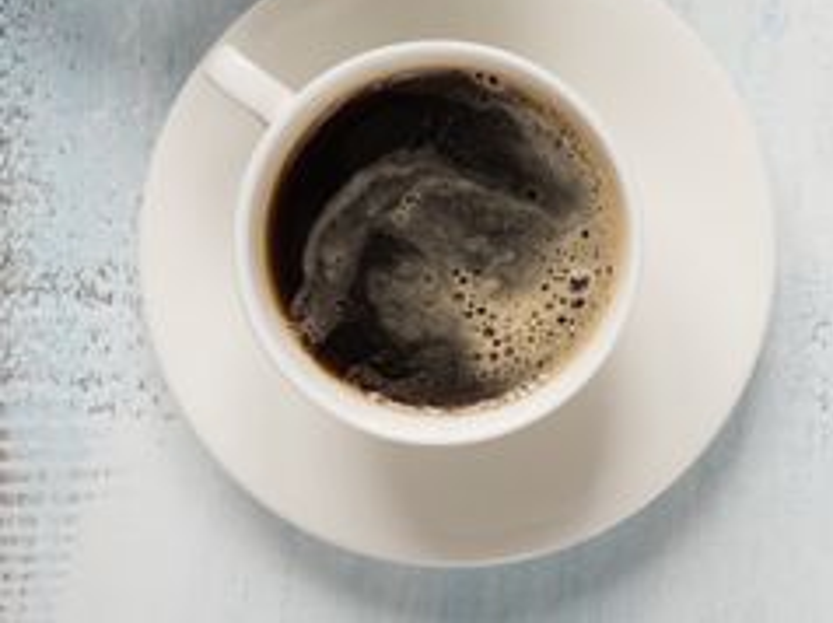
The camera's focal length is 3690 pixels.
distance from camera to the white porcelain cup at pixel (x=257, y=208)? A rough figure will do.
Somewhere near 80 centimetres.

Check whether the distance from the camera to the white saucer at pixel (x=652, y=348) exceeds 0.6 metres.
Yes.

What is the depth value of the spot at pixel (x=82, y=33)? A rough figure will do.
Its depth is about 86 centimetres.

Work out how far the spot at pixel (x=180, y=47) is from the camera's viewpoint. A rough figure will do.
Roughly 86 centimetres.

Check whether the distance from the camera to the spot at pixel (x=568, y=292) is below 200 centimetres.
Yes.

